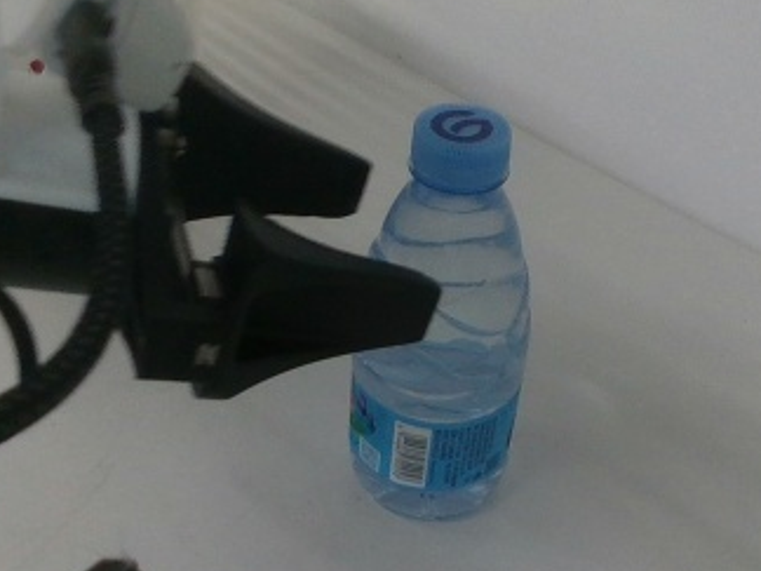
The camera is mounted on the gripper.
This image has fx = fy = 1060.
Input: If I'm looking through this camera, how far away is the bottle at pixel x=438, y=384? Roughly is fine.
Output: 37 cm
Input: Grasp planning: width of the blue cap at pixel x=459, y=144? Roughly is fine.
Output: 3 cm
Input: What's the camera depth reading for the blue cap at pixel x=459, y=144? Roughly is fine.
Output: 32 cm
